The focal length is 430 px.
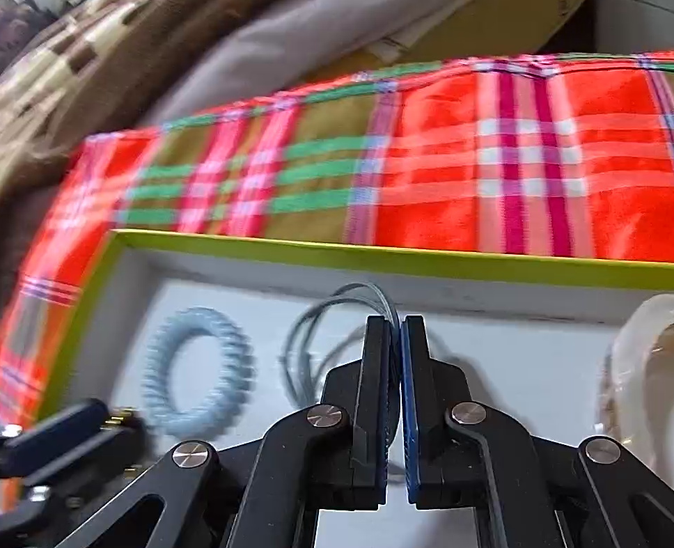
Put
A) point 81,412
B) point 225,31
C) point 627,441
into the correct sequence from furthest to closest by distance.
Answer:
1. point 225,31
2. point 81,412
3. point 627,441

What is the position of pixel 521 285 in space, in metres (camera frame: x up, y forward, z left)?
(-0.004, 0.116, -0.053)

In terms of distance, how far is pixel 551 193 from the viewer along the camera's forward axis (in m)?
0.143

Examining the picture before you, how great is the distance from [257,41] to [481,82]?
0.283 meters

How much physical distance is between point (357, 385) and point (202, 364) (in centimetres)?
9.7

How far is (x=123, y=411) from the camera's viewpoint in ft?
0.532

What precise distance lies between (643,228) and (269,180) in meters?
0.164

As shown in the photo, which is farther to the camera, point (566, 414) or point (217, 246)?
point (217, 246)

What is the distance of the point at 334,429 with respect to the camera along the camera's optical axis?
0.259 ft

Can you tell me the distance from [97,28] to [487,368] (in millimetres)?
853

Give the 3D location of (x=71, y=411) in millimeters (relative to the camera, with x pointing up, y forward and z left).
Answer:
(-59, 144, 109)

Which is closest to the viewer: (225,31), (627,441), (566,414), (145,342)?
(627,441)

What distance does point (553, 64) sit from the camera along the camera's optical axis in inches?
6.61

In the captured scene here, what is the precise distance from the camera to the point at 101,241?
23.4 centimetres

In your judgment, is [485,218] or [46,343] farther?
[46,343]

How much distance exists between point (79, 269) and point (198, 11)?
308mm

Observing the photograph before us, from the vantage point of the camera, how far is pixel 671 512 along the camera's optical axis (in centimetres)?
4.5

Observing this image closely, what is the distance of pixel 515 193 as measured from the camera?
0.147 metres

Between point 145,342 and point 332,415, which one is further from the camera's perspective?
point 145,342

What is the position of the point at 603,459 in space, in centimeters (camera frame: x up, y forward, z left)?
(-3.5, 6.1, -4.6)

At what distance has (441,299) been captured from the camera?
13.5 cm

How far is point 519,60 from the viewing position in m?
0.175
